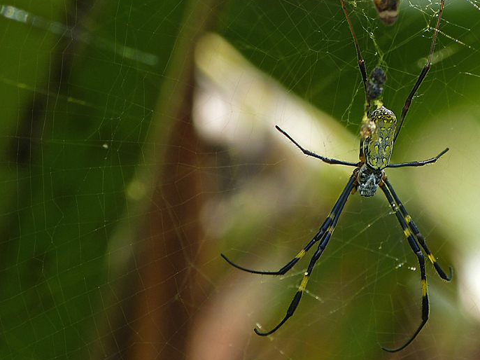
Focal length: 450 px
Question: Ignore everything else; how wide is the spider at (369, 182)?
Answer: 59 mm

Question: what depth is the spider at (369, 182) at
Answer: 122 mm

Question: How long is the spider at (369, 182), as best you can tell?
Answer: 93 mm

